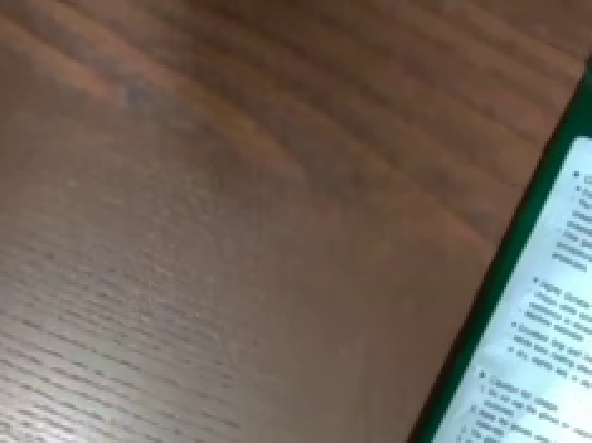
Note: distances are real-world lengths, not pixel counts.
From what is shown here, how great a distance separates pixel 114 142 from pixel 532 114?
128 millimetres

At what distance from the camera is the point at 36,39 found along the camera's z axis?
0.795 feet

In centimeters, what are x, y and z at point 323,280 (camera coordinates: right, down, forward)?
(0.9, 1.9, 25.3)

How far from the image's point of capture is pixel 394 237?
10.04 inches

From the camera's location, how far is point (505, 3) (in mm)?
256

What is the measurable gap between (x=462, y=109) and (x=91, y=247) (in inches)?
4.73

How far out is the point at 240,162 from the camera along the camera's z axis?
24.9 centimetres

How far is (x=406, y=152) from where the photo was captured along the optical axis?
254 mm

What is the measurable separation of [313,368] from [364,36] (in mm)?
103

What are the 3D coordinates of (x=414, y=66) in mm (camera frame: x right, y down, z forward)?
(36, -47, 253)

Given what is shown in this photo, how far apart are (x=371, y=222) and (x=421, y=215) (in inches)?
0.63

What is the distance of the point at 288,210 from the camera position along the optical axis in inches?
9.90

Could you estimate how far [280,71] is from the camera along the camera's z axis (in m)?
0.249

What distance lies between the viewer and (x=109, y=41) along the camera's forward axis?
244mm

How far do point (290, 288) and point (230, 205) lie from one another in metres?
0.031

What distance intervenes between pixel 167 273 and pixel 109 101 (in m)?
0.053

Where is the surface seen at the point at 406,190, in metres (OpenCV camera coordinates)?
(0.034, -0.009, 0.255)

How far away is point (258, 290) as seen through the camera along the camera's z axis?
251 mm
